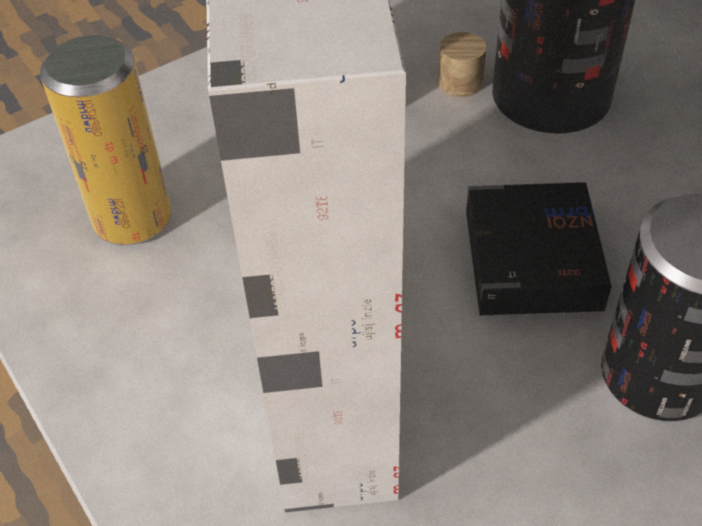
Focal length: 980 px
The camera depth at the can seen at (107, 137) is 565 millimetres.
The picture puts point (346, 249) at a depth of 358 millimetres.
The cylinder seen at (461, 63) sits 702 millimetres from the camera.
The box seen at (318, 230) has a depth from the camera of 348 millimetres.
As for point (299, 3) and point (630, 220), the farther away is point (630, 220).
Measured from the camera, point (683, 37) is 763 millimetres away.
In this image, the depth of point (349, 345) is roughly 405 millimetres.
